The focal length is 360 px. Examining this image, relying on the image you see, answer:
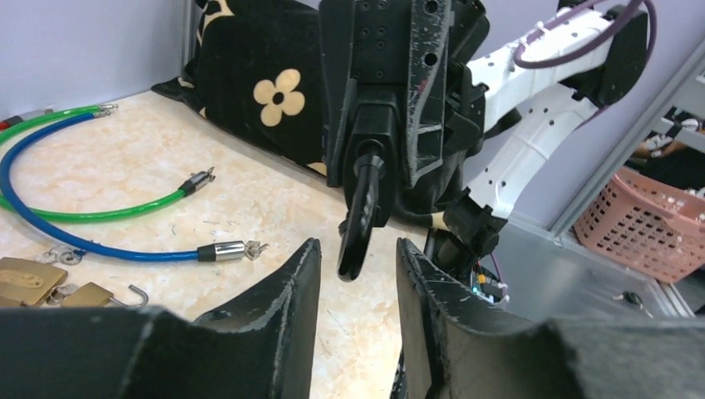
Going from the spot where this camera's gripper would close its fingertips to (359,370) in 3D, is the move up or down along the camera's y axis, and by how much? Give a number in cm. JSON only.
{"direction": "down", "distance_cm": 18.8}

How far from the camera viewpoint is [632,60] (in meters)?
0.40

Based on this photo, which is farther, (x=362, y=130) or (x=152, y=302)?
(x=152, y=302)

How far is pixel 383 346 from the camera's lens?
47.3 centimetres

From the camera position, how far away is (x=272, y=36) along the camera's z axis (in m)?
0.67

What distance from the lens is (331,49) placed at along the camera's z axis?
8.43 inches

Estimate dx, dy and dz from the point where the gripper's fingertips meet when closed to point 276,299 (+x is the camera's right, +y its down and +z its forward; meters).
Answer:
(-0.019, 0.004, -0.066)

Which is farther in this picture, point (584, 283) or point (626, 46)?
point (584, 283)

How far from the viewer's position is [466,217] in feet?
1.81

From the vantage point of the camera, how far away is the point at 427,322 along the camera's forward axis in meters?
0.07

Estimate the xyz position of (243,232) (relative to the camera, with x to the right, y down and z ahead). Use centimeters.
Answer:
(-17.9, 5.1, 55.7)

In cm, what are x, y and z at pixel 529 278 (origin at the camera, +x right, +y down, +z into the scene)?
(33.2, 15.2, 69.0)

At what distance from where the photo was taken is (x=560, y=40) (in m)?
0.38

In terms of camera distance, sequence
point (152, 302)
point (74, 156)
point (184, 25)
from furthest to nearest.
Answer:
point (184, 25), point (74, 156), point (152, 302)

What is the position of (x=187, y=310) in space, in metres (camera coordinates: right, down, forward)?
(-0.204, 0.132, 0.426)

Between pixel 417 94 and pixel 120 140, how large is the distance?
652 mm

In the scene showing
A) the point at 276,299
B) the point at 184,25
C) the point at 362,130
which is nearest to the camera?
the point at 276,299

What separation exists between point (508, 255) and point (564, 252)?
0.18m

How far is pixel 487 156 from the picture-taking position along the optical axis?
0.84 meters

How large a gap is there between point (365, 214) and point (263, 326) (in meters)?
0.08

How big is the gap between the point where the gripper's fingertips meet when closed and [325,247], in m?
0.45

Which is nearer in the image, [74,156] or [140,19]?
[74,156]

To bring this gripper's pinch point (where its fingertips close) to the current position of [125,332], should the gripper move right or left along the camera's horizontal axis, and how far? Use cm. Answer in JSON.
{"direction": "left", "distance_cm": 2.2}

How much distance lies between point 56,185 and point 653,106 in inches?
40.58

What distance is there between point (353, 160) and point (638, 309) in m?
0.82

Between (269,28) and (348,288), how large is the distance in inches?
19.52

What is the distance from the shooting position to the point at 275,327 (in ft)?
0.22
